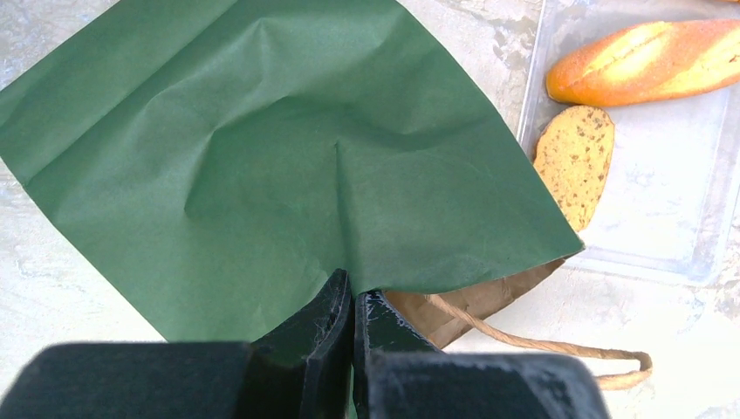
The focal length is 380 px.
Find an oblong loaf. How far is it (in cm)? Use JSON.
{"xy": [664, 60], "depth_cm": 31.2}
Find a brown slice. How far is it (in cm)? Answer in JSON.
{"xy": [577, 140], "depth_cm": 34.0}
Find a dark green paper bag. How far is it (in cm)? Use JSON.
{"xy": [255, 143], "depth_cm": 22.5}
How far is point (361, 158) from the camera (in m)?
0.165
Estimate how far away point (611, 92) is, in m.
0.322
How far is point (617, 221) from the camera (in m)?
0.381
